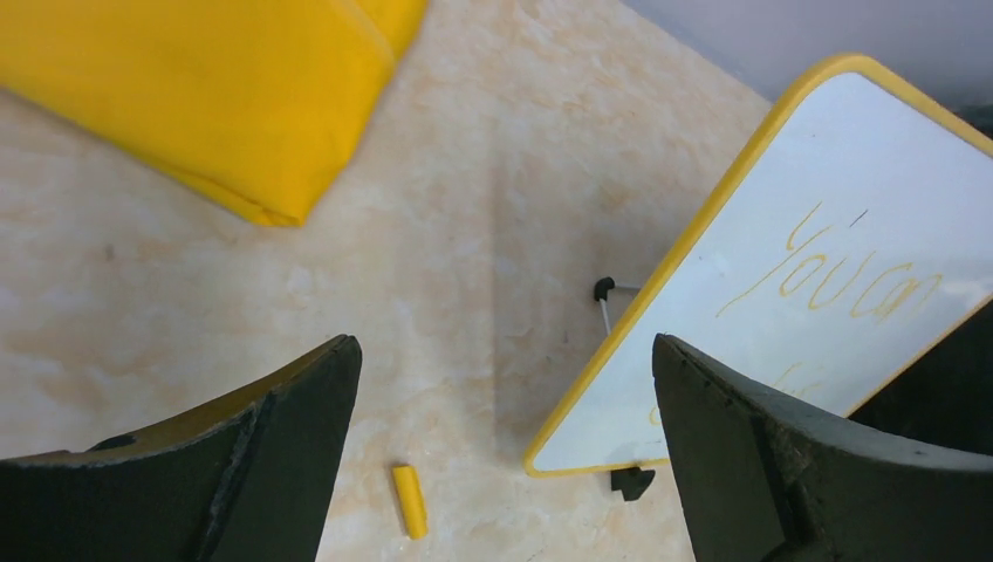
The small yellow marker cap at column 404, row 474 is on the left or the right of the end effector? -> left
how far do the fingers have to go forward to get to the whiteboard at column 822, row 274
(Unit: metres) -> 0.104
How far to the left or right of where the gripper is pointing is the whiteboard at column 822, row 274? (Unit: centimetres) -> right by 17.8
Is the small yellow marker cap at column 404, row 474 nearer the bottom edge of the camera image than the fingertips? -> yes
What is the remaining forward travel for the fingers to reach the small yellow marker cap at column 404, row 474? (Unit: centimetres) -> 2.0
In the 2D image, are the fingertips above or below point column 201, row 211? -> below
